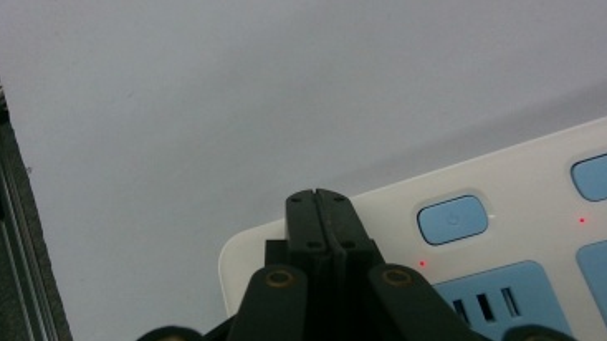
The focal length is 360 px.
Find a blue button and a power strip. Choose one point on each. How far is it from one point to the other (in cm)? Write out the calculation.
Blue button: at (452, 219), depth ≈ 10.3 cm
Power strip: at (515, 270), depth ≈ 9.6 cm
Difference across the image ≈ 1.9 cm
Depth difference = 10.3 - 9.6 = 0.7 cm
Total distance = sqrt(difference across the image^2 + depth difference^2) = sqrt(1.9^2 + 0.7^2) = 2.0 cm
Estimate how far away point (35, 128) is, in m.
0.193
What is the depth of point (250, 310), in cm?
6.2
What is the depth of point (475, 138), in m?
0.133
